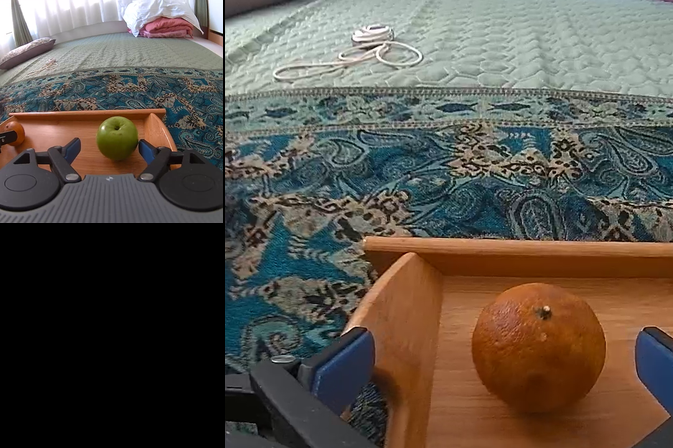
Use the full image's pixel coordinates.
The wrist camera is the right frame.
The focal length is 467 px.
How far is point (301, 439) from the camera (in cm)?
6.6
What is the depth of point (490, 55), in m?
0.568
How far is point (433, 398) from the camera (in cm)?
18.4
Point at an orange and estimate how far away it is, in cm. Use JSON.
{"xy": [539, 348], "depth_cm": 16.0}
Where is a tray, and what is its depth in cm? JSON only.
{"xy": [635, 258], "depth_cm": 23.9}
